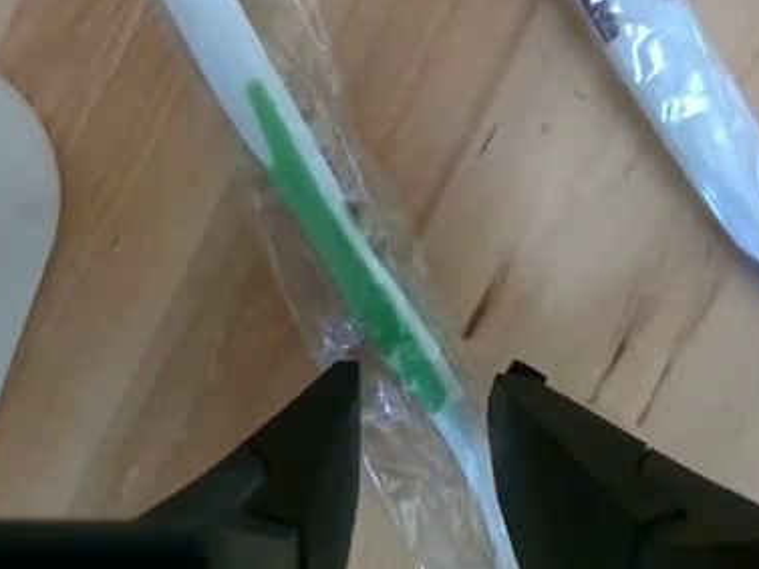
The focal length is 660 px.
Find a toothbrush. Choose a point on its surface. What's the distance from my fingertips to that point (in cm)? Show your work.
Where the fingertips would meet: pixel (427, 390), depth ≈ 10.9 cm
Toothbrush: pixel (635, 7), depth ≈ 10.8 cm
Ahead = object depth - fingertip depth = 10.8 - 10.9 = -0.1 cm
Right of the fingertips ≈ 3.4 cm
Down from the fingertips ≈ -6.4 cm
Straight-line distance = sqrt(ahead^2 + right^2 + down^2) = sqrt((-0.1)^2 + 3.4^2 + (-6.4)^2) = 7.2 cm
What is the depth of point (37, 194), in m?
0.109
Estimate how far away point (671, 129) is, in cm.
11.0
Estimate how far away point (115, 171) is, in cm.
11.1
